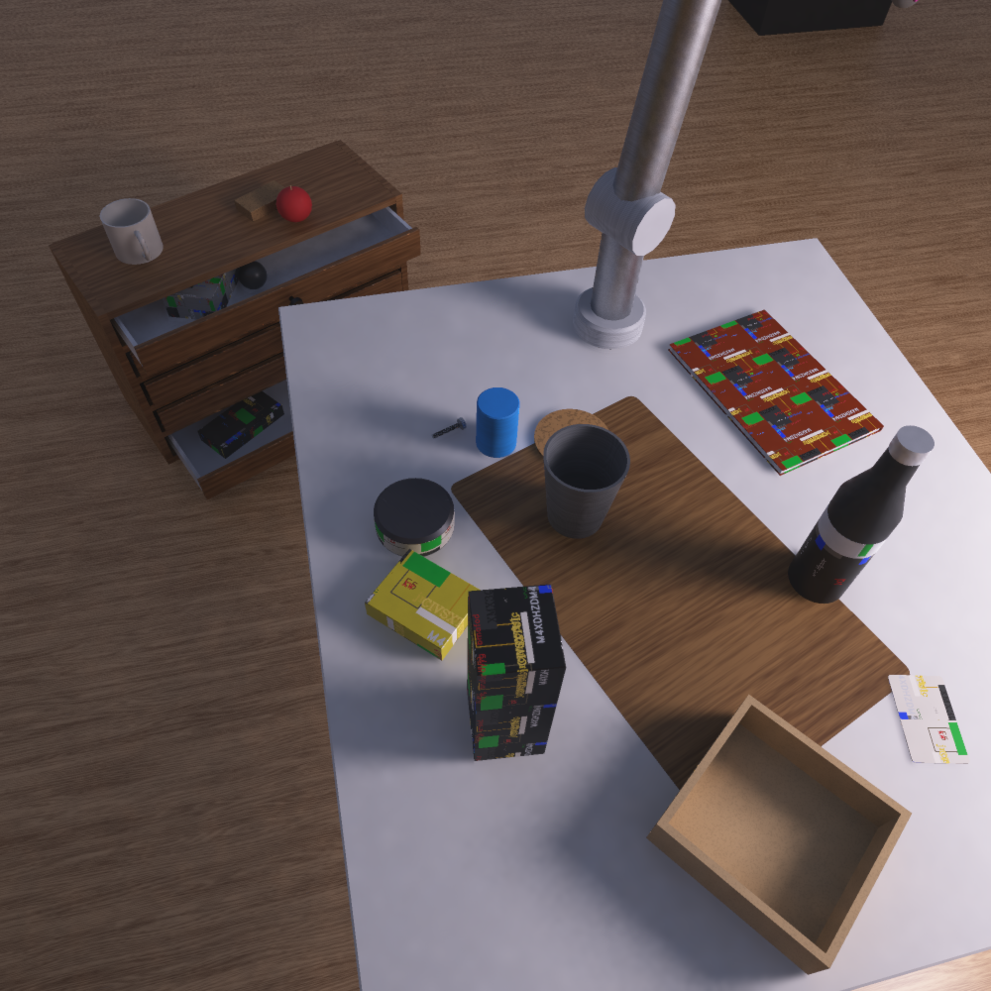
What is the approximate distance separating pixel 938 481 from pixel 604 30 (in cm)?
279.3

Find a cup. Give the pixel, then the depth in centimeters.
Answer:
[584, 469], 87.7 centimeters

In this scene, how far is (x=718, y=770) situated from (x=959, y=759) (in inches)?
8.96

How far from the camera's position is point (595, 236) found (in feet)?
7.72

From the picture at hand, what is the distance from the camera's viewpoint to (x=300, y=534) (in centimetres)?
172.0

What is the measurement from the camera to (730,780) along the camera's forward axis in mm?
726

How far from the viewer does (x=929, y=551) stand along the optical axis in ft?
2.89

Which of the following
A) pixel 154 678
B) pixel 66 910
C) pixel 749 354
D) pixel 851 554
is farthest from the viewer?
pixel 154 678

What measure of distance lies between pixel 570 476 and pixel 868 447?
375 mm

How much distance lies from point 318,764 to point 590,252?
5.168 ft

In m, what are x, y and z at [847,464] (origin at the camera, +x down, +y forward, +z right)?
(-0.037, 0.949, 0.414)

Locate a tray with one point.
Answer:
(782, 834)

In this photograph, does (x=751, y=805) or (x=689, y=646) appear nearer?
(x=751, y=805)

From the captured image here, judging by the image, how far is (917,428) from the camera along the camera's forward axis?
675 millimetres

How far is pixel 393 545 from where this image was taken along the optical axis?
839mm

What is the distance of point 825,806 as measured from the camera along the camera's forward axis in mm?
716

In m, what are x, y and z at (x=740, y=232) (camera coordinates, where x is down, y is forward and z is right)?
(-0.778, 2.386, 0.725)

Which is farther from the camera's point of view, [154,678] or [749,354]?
[154,678]

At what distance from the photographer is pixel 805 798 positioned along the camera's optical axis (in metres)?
0.72
